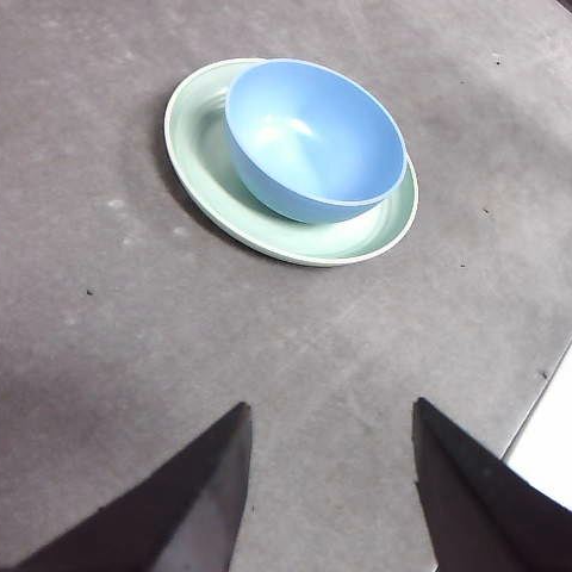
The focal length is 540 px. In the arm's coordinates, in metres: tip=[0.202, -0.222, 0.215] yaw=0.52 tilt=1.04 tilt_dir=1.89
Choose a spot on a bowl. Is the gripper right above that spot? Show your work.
Bowl: pixel (315, 136)
Where the gripper would land: (209, 571)
Offset right in the image ≈ 0.038 m
Offset up in the image ≈ 0.322 m
Image right, in the arm's axes = (cos(yaw), sin(yaw)) = (cos(0.52), sin(0.52)) = (0.868, 0.497)
Image up, in the arm's axes = (-sin(yaw), cos(yaw)) = (-0.497, 0.868)
Move = offset right × image right + offset up × image up = 0.038 × (0.868, 0.497) + 0.322 × (-0.497, 0.868) = (-0.127, 0.298) m
Target = tip + move = (0.202, -0.222) + (-0.127, 0.298) = (0.075, 0.076) m
Distance to move = √((-0.127)² + 0.298²) = 0.324 m
Lined up (within 0.02 m)? 0.324 ≥ 0.02, so no
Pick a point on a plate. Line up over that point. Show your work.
Plate: pixel (200, 132)
Where the gripper would land: (209, 571)
Offset right in the image ≈ -0.051 m
Offset up in the image ≈ 0.291 m
Image right, in the arm's axes = (cos(yaw), sin(yaw)) = (cos(0.52), sin(0.52)) = (0.868, 0.497)
Image up, in the arm's axes = (-sin(yaw), cos(yaw)) = (-0.497, 0.868)
Move = offset right × image right + offset up × image up = -0.051 × (0.868, 0.497) + 0.291 × (-0.497, 0.868) = (-0.189, 0.227) m
Target = tip + move = (0.202, -0.222) + (-0.189, 0.227) = (0.013, 0.005) m
Distance to move = √((-0.189)² + 0.227²) = 0.295 m
Lined up to begin with (within 0.02 m)? 0.295 ≥ 0.02, so no
